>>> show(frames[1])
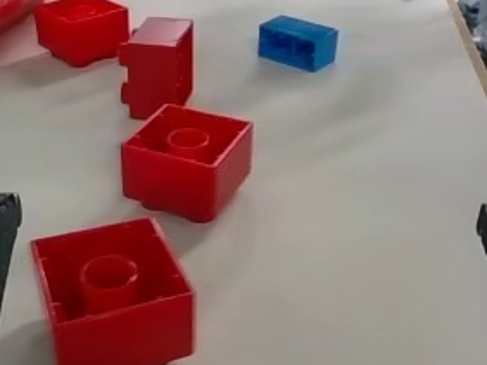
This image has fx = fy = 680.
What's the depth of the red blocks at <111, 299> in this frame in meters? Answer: 0.146 metres
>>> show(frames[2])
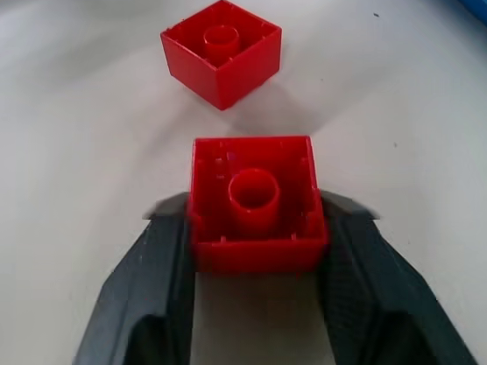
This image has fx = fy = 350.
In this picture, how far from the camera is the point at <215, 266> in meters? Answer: 0.086 metres
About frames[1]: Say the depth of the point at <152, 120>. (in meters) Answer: 0.212 metres
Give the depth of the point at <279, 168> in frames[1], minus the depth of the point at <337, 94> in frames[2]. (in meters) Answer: 0.098 metres
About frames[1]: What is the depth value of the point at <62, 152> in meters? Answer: 0.236 metres
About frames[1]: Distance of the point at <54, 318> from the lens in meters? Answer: 0.136 metres
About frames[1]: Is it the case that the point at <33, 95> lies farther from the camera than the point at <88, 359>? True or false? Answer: True
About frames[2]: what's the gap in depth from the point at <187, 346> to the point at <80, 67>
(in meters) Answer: 0.079 metres
